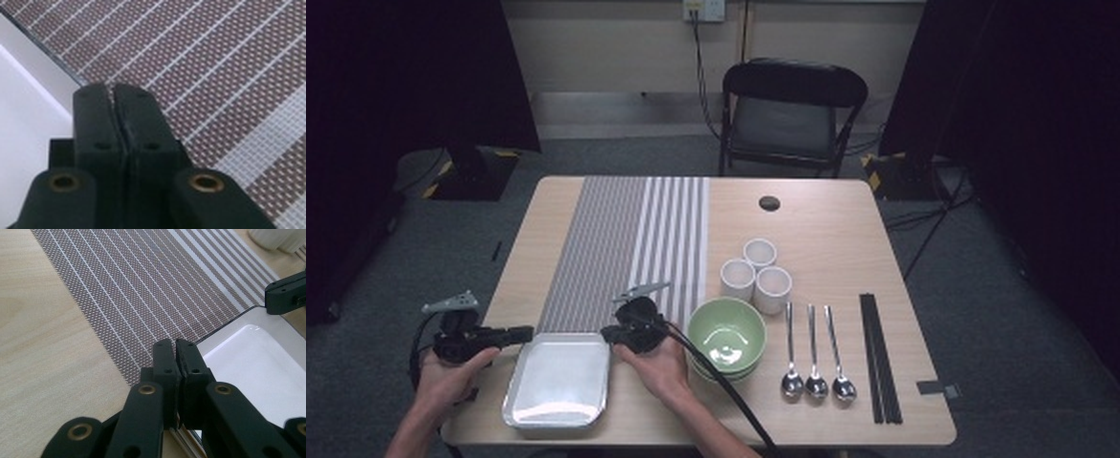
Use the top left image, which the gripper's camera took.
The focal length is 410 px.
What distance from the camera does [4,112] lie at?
6.17 inches

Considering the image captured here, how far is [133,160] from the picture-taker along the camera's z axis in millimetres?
79

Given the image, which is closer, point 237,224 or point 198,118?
point 237,224

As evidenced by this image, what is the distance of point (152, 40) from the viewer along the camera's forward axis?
0.16 m

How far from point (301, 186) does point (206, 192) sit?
2.68 inches

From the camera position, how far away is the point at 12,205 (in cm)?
13.0

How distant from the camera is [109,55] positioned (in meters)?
0.16

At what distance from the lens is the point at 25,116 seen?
0.15 m

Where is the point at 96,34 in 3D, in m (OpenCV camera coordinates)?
(-0.024, -0.034, 0.168)

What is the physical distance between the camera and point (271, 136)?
0.14m

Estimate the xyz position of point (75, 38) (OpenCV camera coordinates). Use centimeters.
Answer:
(-3.3, -3.3, 16.9)

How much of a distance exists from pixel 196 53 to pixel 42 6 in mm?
78

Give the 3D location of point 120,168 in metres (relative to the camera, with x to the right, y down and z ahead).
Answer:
(-0.007, 0.010, 0.079)

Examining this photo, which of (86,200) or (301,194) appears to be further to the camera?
(301,194)

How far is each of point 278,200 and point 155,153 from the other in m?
0.06

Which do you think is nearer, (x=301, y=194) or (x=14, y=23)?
(x=301, y=194)

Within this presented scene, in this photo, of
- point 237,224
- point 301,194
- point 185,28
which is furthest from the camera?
point 185,28

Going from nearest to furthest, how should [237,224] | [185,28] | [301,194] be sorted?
1. [237,224]
2. [301,194]
3. [185,28]

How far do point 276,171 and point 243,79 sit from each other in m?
0.03

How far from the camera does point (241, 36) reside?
6.09 inches

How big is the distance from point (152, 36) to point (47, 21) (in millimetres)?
50

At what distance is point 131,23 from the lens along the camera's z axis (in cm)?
16.7
